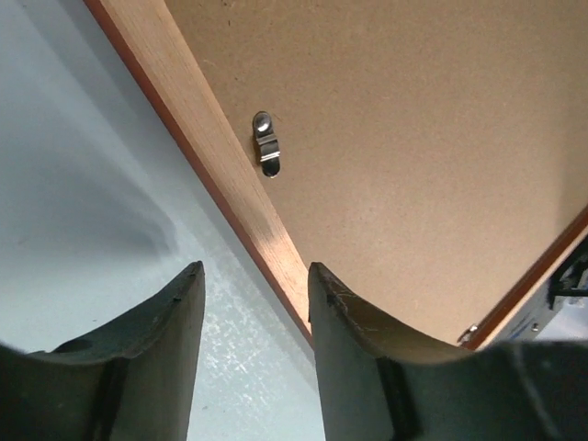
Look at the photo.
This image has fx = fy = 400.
The point at [187, 188] further away than the point at [470, 46]?
1: Yes
2: No
Answer:
2
checking depth order, the point at [382, 121] or the point at [534, 245] nearer the camera?
1: the point at [382, 121]
2: the point at [534, 245]
Answer:
1
Relative to the camera, is the point at [259, 163] nearer than the point at [225, 415]?
1: No
2: Yes
Answer:
2
How far is the point at [534, 245] to the point at [259, 163]?
1: 81 mm
2: 325 mm
3: 163 mm
4: 41 mm
Answer:
2
Say the depth of the point at [236, 160].
1: 19 mm
2: 70 mm
3: 37 mm
4: 134 mm
Answer:
4
